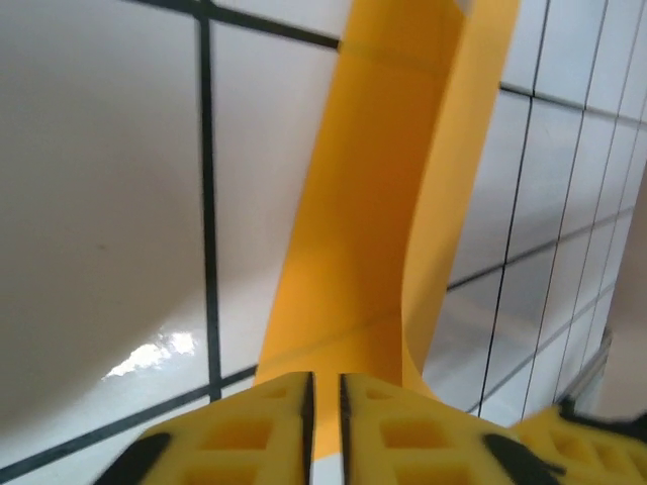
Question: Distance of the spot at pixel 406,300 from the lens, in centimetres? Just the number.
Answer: 18.0

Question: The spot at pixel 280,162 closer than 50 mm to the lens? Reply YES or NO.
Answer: NO.

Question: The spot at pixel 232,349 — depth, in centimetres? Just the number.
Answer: 11.9

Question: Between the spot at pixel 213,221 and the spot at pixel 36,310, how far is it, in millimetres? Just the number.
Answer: 44

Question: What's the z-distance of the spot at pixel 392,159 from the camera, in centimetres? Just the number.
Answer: 15.1

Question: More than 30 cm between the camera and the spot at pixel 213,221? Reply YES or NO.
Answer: NO.

